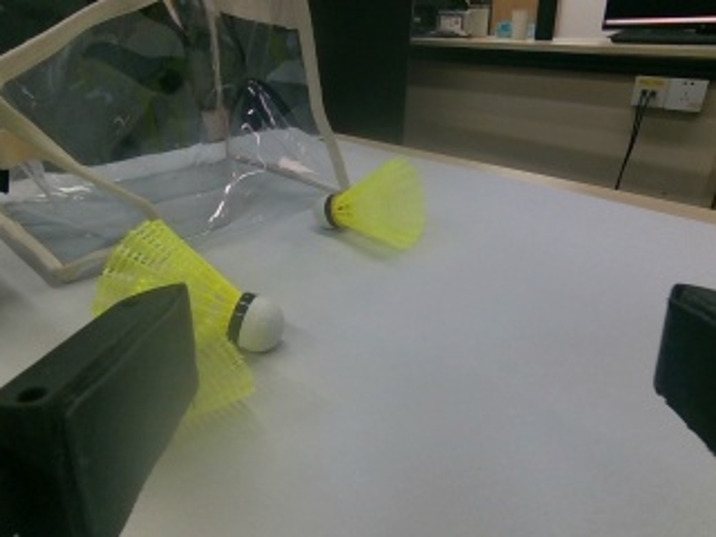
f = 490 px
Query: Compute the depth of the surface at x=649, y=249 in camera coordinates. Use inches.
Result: roughly 13 inches
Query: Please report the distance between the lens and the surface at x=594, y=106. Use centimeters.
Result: roughly 138 centimeters
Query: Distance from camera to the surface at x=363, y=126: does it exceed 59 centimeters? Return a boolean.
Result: true
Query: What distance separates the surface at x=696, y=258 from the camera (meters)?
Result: roughly 0.32 meters
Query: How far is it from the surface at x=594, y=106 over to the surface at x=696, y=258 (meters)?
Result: roughly 1.24 meters
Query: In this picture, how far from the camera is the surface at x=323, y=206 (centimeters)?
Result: roughly 39 centimeters
